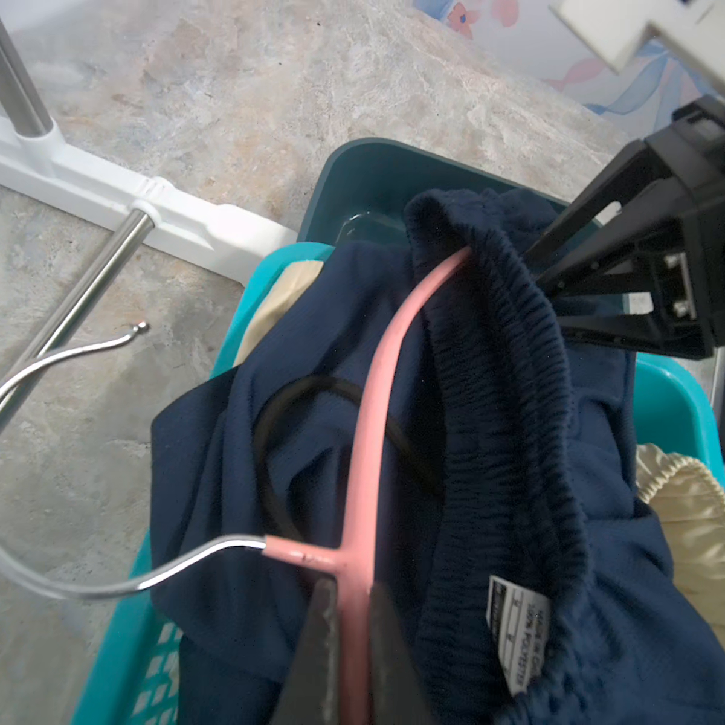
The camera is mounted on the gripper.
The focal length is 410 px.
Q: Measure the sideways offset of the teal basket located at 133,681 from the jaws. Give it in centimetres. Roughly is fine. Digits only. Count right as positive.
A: -8
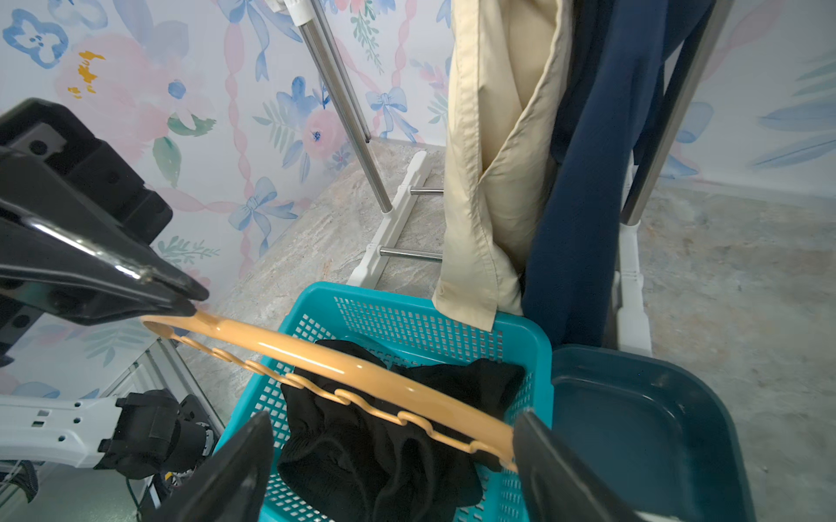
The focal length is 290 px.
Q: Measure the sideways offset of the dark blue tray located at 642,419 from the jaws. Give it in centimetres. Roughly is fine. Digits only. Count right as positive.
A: +27
